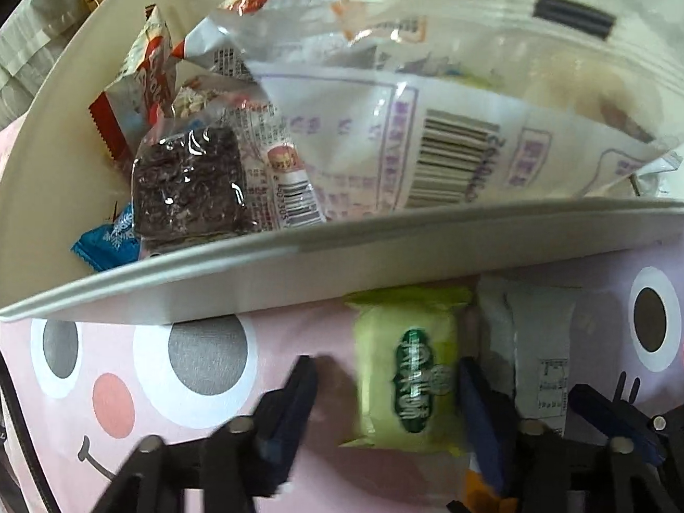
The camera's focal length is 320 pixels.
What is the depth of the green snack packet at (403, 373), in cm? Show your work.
Actual size ≈ 5.9 cm
Opposite edges: (399, 449), (409, 286)
Size in pixels = √((409 - 399)² + (449 - 286)²) = 163 px
Distance = focal length × actual size / size in pixels = 320 × 5.9 / 163 = 11.6 cm
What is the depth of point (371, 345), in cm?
11.0
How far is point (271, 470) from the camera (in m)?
0.070
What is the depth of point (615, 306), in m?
0.138
